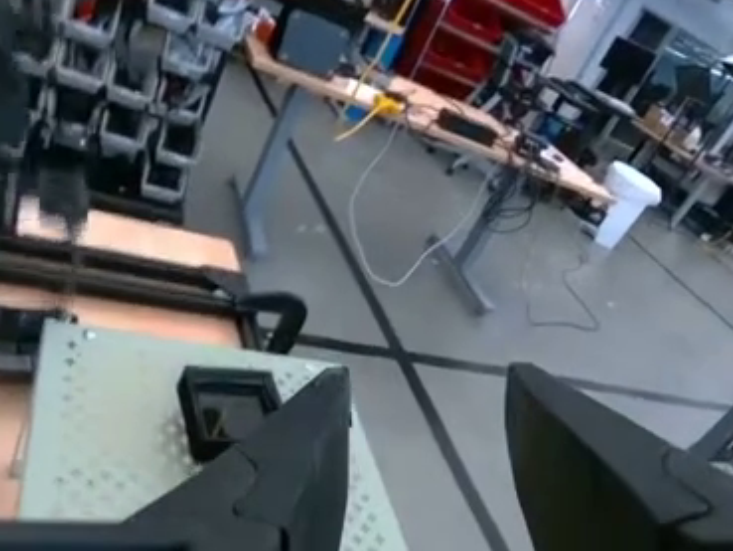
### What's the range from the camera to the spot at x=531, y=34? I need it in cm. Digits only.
443.5

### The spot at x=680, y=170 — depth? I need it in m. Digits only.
5.598

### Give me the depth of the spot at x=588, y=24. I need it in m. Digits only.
5.022

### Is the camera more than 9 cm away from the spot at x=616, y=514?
No

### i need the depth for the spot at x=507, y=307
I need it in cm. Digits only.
317.9

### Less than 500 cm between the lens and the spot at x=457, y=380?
Yes

